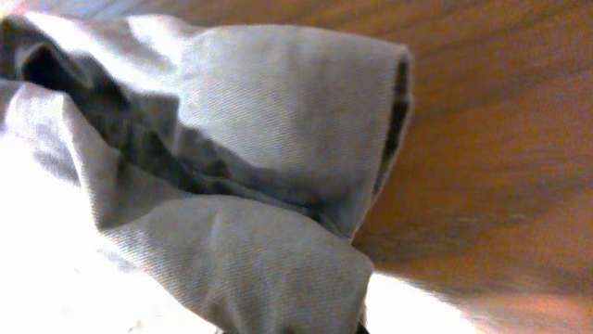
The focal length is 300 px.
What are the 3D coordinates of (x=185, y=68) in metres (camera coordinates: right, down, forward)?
(-0.033, -0.030, 0.092)

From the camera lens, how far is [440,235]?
84 mm

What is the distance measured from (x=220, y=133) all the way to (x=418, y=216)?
2.43 inches

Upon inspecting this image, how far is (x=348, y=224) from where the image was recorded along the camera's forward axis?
0.087 metres

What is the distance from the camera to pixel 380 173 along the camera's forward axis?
0.270 ft

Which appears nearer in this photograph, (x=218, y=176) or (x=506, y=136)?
(x=506, y=136)

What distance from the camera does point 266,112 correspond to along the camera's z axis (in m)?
0.081

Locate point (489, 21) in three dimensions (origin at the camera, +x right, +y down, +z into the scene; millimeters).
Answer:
(45, -33, 68)

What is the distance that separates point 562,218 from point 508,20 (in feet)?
0.158

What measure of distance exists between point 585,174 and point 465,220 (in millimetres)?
27

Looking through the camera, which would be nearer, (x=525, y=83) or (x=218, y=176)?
(x=525, y=83)

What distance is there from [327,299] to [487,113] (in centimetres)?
5.8

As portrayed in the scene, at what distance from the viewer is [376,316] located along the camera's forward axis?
0.098 metres

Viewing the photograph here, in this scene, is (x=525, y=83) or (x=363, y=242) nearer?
(x=525, y=83)

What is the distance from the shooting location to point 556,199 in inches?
2.78

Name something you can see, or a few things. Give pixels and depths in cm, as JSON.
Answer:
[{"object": "folded hem", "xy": [279, 103], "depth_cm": 8.0}]

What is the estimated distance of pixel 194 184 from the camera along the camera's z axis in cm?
10.0

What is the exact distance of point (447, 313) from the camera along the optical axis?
0.088 m
